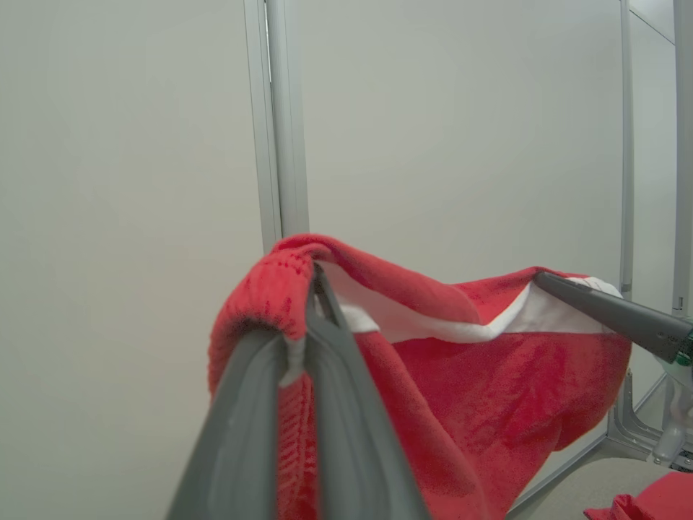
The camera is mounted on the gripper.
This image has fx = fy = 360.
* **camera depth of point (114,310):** 351 mm.
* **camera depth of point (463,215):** 644 mm.
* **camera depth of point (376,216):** 538 mm.
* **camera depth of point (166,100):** 368 mm.
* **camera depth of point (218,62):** 397 mm.
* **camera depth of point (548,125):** 768 mm.
